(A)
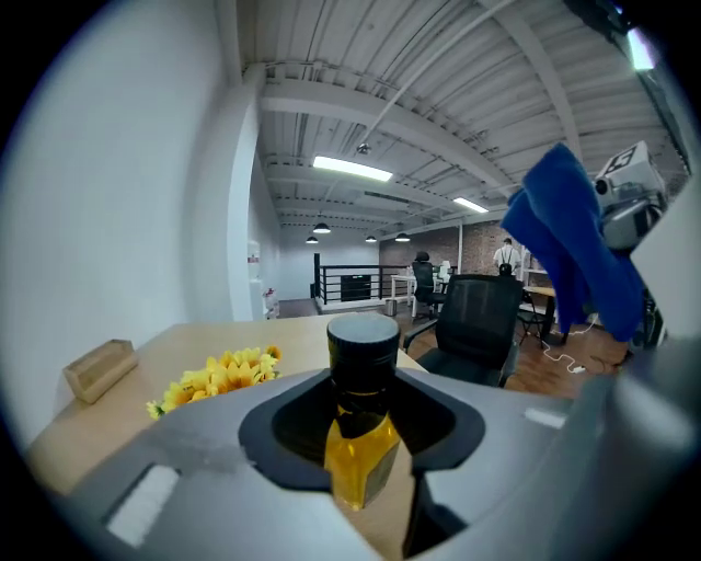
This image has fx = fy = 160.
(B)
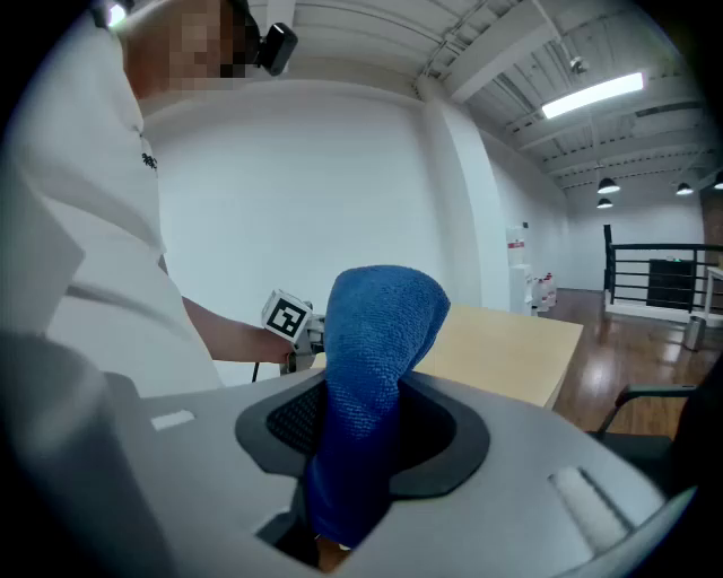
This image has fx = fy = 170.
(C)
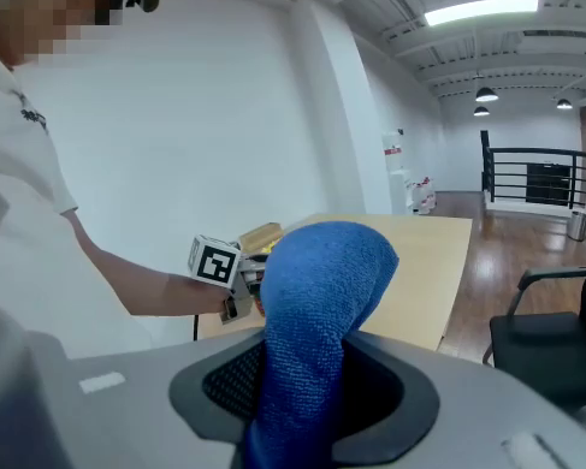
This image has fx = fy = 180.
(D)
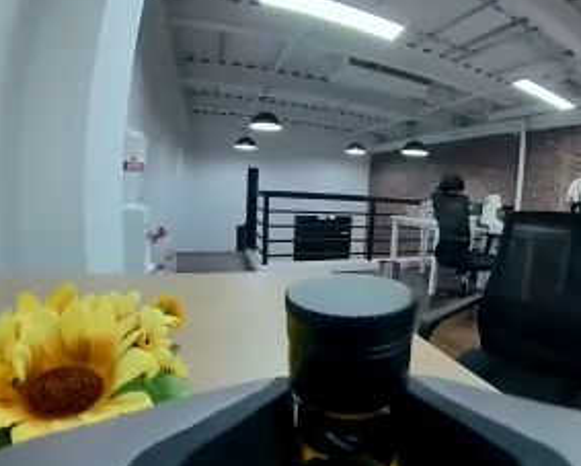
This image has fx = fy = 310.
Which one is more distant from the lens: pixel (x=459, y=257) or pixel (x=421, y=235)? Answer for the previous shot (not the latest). Pixel (x=421, y=235) lies farther out.
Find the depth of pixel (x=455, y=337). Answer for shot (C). 2.5 feet, roughly.
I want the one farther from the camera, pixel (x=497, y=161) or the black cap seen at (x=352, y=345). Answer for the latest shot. I think pixel (x=497, y=161).
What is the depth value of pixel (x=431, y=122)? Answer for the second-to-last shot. It's 10.4 feet away.
